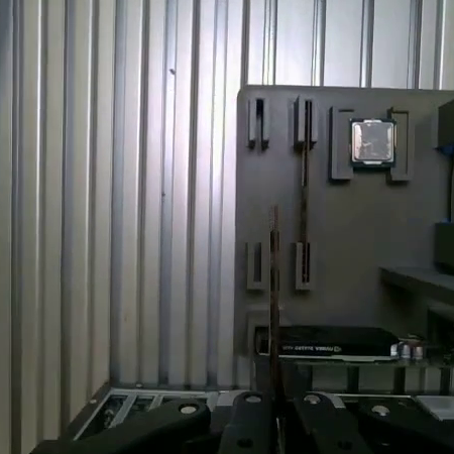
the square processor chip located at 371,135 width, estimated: 3cm
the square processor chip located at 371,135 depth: 30cm
